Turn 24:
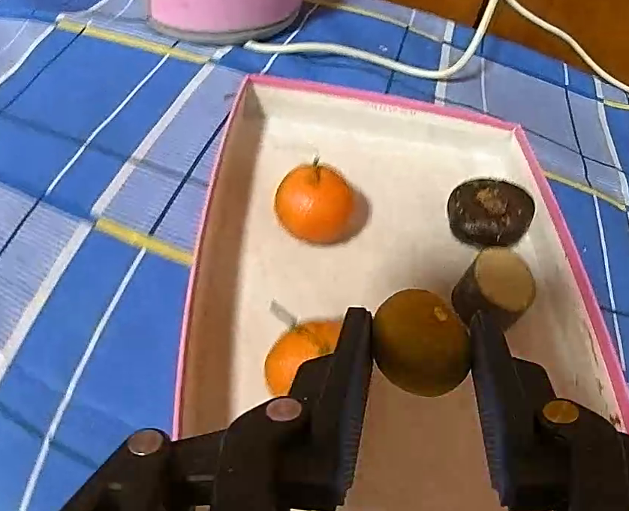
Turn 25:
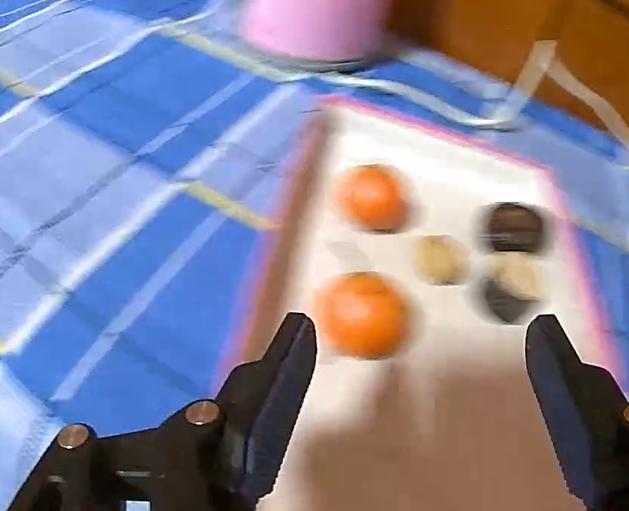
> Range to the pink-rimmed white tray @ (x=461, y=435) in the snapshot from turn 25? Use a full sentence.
Along the camera's viewing axis, the pink-rimmed white tray @ (x=461, y=435) in the snapshot from turn 25 is 20.0cm out.
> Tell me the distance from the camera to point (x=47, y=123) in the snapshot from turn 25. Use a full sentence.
Measured from the camera, point (x=47, y=123) in the snapshot from turn 25 is 29.8cm away.
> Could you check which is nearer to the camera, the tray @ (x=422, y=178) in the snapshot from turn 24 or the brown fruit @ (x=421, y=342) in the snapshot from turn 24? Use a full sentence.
The tray @ (x=422, y=178) in the snapshot from turn 24 and the brown fruit @ (x=421, y=342) in the snapshot from turn 24 differ in depth, and the closer of them is the brown fruit.
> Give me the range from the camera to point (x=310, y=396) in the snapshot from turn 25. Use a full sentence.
The range from the camera to point (x=310, y=396) in the snapshot from turn 25 is 20.3cm.
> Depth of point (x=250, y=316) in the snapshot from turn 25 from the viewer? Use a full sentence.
From the look of it, point (x=250, y=316) in the snapshot from turn 25 is 19.4cm from the camera.
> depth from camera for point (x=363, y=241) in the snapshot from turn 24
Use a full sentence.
The camera sees point (x=363, y=241) in the snapshot from turn 24 at a depth of 24.0cm.
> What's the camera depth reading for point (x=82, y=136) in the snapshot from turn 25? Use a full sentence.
The depth of point (x=82, y=136) in the snapshot from turn 25 is 29.4cm.
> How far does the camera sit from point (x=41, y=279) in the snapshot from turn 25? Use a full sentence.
The distance between the camera and point (x=41, y=279) in the snapshot from turn 25 comes out to 21.4cm.
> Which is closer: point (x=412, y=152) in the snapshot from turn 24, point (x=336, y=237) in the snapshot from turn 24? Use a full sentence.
Between point (x=412, y=152) in the snapshot from turn 24 and point (x=336, y=237) in the snapshot from turn 24, the lens is nearest to point (x=336, y=237) in the snapshot from turn 24.
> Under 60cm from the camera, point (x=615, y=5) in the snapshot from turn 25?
Yes
